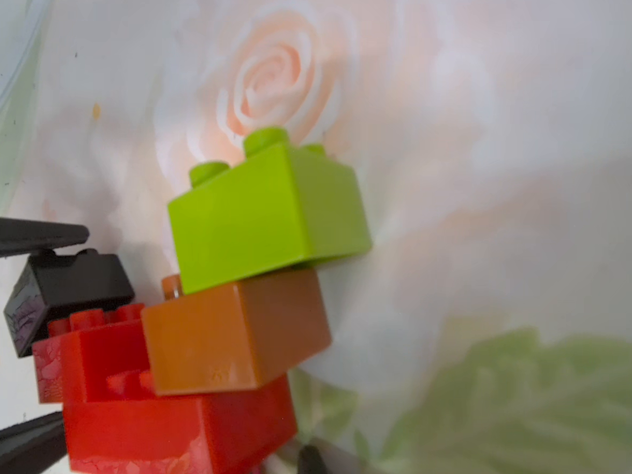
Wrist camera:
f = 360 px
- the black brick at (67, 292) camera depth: 0.120 metres
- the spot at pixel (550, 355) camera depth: 0.074 metres
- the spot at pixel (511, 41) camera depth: 0.077 metres
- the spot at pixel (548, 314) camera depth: 0.074 metres
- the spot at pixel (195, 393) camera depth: 0.080 metres
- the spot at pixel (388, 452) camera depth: 0.089 metres
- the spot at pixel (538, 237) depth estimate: 0.075 metres
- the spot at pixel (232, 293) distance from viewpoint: 0.075 metres
